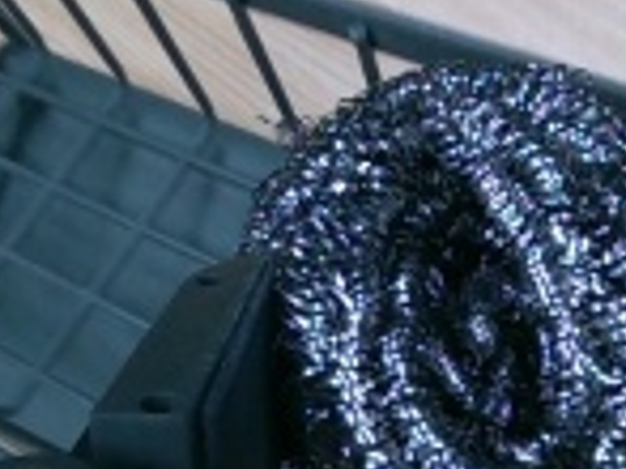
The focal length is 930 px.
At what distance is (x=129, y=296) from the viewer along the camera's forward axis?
230 millimetres

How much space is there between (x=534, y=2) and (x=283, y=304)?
0.665 ft

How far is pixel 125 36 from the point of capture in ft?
1.005

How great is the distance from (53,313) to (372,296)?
0.516 feet

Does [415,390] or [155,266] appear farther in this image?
[155,266]

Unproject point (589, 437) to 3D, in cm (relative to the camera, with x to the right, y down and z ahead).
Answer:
(2.7, 2.0, 8.7)

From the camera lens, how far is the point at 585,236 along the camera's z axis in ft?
0.307

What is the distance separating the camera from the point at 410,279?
9.7cm

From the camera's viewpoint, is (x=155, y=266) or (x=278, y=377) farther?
(x=155, y=266)

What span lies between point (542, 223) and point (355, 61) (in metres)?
0.191

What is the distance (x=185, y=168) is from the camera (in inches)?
9.08

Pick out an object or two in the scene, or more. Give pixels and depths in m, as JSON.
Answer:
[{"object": "round steel-wool scourer", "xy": [496, 300], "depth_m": 0.096}]

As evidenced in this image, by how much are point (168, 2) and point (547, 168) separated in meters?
0.234

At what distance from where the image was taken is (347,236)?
0.325 feet

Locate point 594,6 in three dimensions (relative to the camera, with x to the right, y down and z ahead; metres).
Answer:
(0.082, -0.066, 0.267)

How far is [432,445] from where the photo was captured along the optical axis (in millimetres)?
88

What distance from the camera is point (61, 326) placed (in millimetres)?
234

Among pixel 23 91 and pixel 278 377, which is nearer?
pixel 278 377
